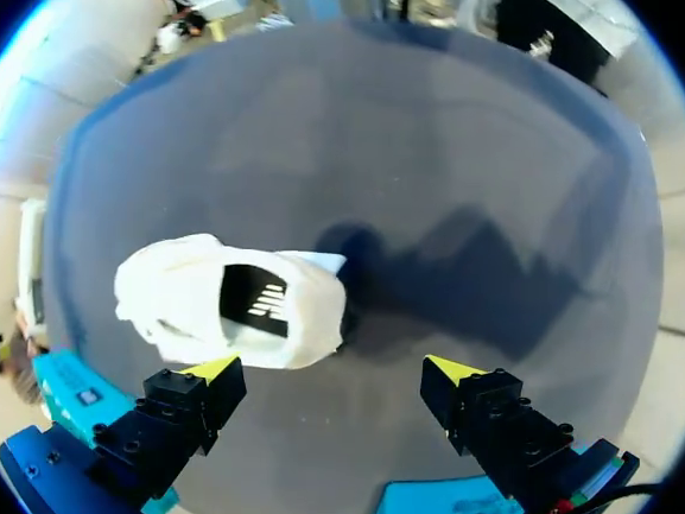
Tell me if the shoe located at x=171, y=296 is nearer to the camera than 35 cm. Yes
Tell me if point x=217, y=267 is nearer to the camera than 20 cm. Yes
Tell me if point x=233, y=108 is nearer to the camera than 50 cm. Yes
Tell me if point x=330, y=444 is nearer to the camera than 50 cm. Yes
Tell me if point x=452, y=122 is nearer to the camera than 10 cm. No
